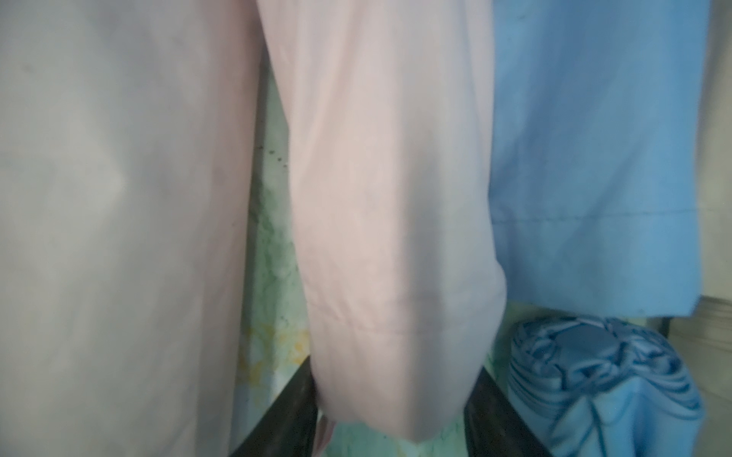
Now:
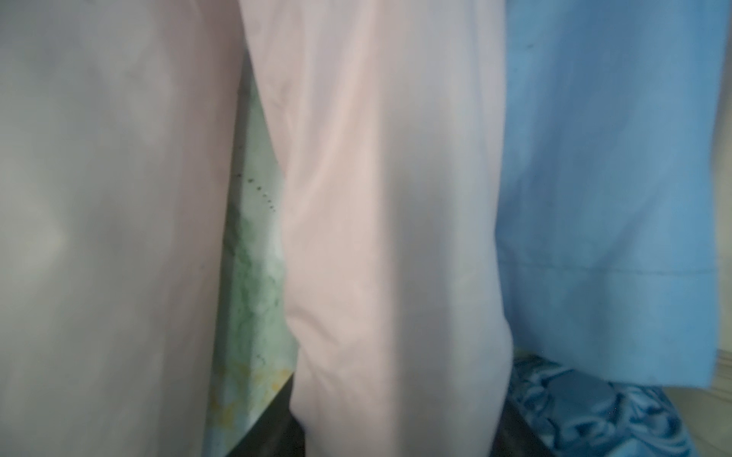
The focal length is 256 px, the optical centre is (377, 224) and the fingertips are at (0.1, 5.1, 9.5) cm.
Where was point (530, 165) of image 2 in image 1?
[524, 130]
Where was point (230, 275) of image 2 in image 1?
[254, 241]
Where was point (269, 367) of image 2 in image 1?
[292, 328]
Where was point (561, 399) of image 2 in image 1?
[567, 347]
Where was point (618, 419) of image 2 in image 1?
[622, 362]
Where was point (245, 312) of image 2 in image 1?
[269, 277]
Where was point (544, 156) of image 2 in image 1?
[540, 118]
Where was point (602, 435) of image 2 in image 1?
[607, 374]
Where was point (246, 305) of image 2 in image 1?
[269, 269]
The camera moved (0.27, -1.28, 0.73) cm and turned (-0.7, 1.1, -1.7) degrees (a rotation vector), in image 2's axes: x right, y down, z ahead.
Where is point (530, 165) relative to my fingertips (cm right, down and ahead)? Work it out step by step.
In image 1: (524, 130)
Lens distortion: small, but non-square pixels can throw off triangulation
Estimated depth ≈ 7.9 cm
Right of the camera = (x − centre x) × depth ÷ focal length = (530 − 377) × 7.9 ÷ 256 = 4.7 cm
Down from the camera = (y − centre y) × depth ÷ focal length = (165 − 224) × 7.9 ÷ 256 = -1.8 cm
From the fingertips = (right, down, depth) − fingertips = (4.7, -1.8, 7.9) − (0.1, 5.1, 9.5) = (4.6, -6.9, -1.6) cm
Between the fingers? no
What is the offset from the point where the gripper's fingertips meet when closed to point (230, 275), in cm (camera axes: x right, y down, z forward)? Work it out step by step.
In image 1: (254, 241)
Lens distortion: small
Corrected for the turn = (254, 241) rotated by (0.7, -1.1, 1.7) degrees = (248, 234)
Parallax in y = 234 − 275 = -41 px
Pixels from centre = 234 − 224 = 10 px
Depth = (focal length × move down − pixels from centre × move ahead) ÷ parallax = (256 × (-1.28) − 10 × 0.73) ÷ (-41) = (-327.68 − 7.3) ÷ (-41) = -334.98 ÷ (-41) = 8.2 cm
Right of the camera = (x − centre x) × depth ÷ focal length = (230 − 377) × 8.2 ÷ 256 = -4.7 cm
Down from the camera = (y − centre y) × depth ÷ focal length = (275 − 224) × 8.2 ÷ 256 = 1.6 cm
From the fingertips = (right, down, depth) − fingertips = (-4.7, 1.6, 8.2) − (0.1, 5.1, 9.5) = (-4.8, -3.5, -1.3) cm
Between the fingers? no
